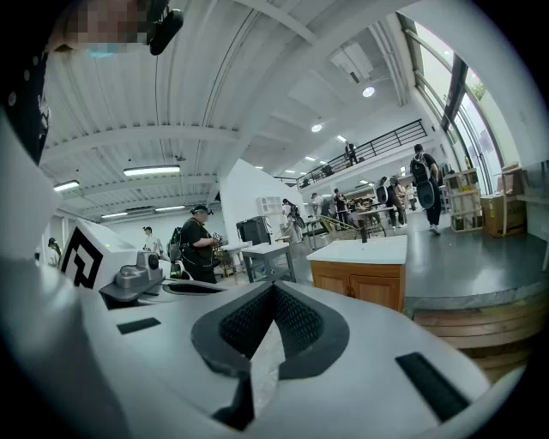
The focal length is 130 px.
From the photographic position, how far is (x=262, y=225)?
3.404 meters

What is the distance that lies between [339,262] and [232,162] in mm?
3054

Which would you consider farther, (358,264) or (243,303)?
(358,264)

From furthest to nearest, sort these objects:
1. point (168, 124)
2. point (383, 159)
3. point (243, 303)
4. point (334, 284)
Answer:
1. point (383, 159)
2. point (168, 124)
3. point (334, 284)
4. point (243, 303)

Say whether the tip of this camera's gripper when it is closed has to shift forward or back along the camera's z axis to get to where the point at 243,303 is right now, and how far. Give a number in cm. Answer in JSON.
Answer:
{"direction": "back", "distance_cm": 3.7}

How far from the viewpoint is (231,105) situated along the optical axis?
1.541 m

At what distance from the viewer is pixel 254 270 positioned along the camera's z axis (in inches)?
78.48

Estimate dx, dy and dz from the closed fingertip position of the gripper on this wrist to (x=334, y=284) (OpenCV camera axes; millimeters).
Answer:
(406, 371, 625)

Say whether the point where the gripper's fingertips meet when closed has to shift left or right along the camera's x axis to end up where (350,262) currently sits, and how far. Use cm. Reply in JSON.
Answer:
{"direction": "right", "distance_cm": 43.7}

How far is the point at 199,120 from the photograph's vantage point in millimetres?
1622

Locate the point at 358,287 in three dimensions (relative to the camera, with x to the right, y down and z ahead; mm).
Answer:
(481, 392, 601)

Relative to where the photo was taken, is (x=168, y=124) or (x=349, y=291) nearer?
(x=349, y=291)

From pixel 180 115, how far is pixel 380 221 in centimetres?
352.8

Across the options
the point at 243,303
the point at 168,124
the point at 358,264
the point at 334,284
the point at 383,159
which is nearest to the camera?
the point at 243,303

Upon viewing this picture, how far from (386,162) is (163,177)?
8071 mm

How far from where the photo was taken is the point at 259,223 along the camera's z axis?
3.337 meters

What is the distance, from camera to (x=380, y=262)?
0.497 metres

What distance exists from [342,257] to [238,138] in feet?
8.308

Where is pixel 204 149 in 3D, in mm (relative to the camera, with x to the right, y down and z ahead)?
(-1492, -1506, 2432)

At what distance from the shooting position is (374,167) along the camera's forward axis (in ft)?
15.022

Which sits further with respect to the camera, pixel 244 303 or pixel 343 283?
pixel 343 283

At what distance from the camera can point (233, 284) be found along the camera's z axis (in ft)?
8.384

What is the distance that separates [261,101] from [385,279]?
2.341 meters

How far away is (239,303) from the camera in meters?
0.069

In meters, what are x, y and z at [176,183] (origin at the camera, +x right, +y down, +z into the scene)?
(-2.888, -1.035, 3.264)

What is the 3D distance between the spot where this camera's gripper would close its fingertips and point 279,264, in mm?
1798

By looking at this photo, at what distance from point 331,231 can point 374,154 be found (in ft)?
17.866
